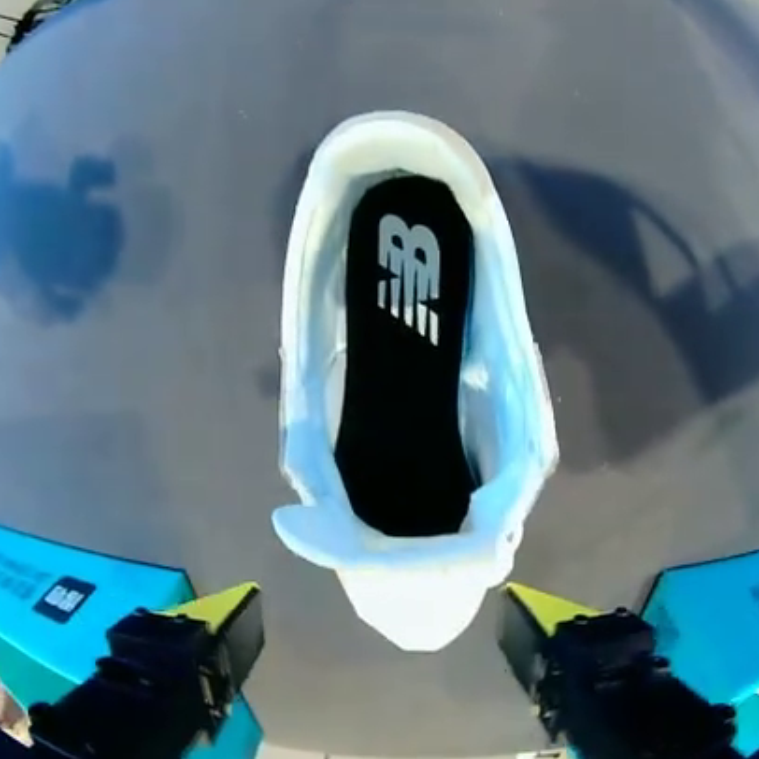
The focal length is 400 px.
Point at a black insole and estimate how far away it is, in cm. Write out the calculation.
Location: (400, 457)
Endpoints: (347, 356), (460, 355)
Size in pixels = √((460 - 347)² + (356 - 355)²) = 113 px
Physical size ≈ 5.2 cm
Depth = focal length × physical size / size in pixels = 400 × 5.2 / 113 = 18.4 cm
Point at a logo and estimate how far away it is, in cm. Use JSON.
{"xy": [410, 253], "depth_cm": 16.2}
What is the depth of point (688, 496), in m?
0.237
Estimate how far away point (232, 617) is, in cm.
8.5
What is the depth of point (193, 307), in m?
0.220
